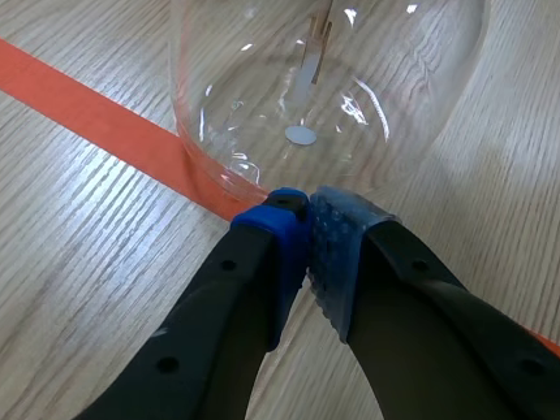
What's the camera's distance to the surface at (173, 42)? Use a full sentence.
Seen from the camera, the surface at (173, 42) lies at a depth of 0.208 meters.
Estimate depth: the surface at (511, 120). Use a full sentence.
In this image, the depth of the surface at (511, 120) is roughly 0.216 meters.
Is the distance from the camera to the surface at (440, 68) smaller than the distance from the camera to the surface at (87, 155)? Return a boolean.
False
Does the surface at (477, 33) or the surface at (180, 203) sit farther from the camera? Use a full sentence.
Of the pair the surface at (477, 33) and the surface at (180, 203), the one farther out is the surface at (477, 33).
